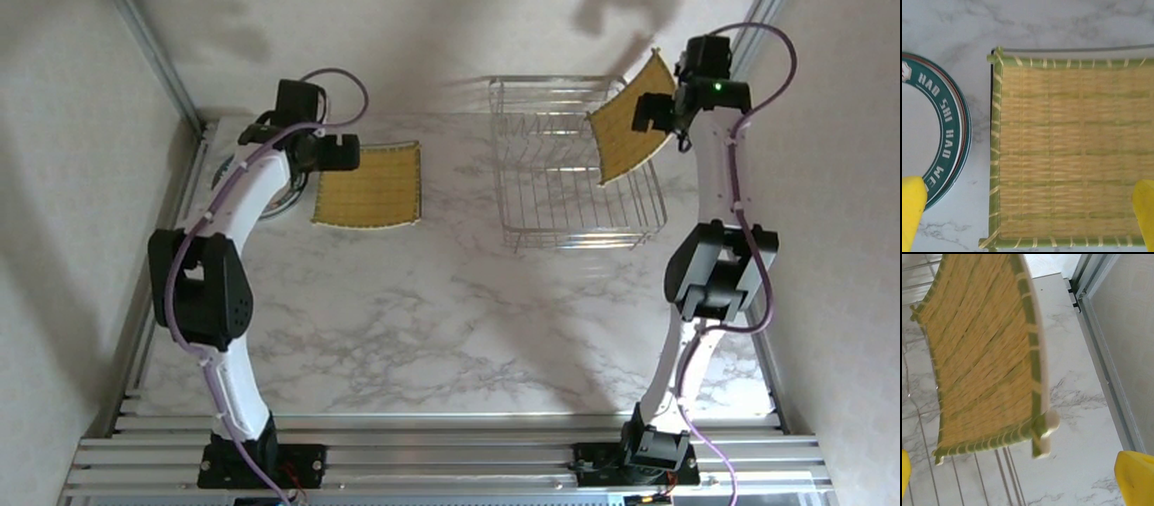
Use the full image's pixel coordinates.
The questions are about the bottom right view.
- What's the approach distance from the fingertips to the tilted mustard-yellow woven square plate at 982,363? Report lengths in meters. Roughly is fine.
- 0.10 m.
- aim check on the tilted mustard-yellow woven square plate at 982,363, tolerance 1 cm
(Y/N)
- N.
